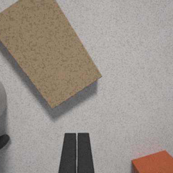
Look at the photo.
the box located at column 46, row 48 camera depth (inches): 5.8
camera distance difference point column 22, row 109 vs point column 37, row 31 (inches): 1.4
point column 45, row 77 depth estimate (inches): 6.0
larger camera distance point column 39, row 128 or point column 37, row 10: point column 39, row 128
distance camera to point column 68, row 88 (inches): 6.3
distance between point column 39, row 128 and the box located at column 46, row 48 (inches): 3.9
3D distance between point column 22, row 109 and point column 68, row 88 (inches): 2.6
